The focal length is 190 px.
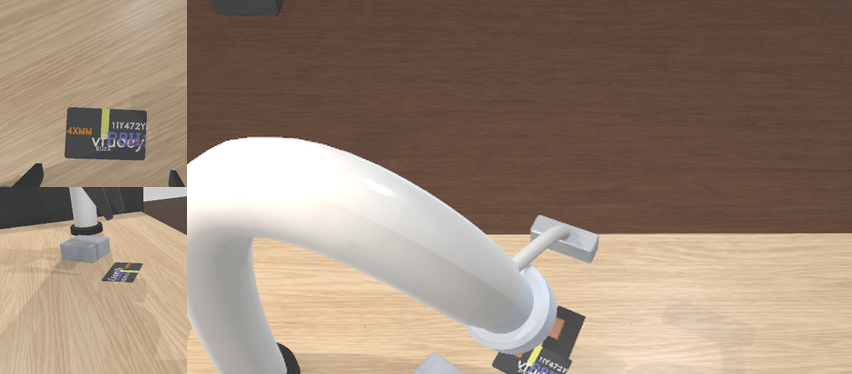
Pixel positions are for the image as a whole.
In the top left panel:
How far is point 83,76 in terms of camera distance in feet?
0.683

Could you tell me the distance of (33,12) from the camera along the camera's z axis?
21.7cm

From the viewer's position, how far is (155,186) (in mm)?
195

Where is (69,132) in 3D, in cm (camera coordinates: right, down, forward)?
(-2.4, 4.1, 20.6)

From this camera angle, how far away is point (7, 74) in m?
0.216

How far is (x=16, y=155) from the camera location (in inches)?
8.33

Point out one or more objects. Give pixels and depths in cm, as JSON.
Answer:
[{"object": "card", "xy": [105, 134], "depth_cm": 20.2}]

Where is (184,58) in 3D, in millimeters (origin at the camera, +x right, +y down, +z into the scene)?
(102, -39, 197)

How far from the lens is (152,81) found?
200 millimetres

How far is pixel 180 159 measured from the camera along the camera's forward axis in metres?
0.193

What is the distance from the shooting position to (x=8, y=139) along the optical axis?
213 mm

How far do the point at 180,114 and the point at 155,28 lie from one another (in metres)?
0.100
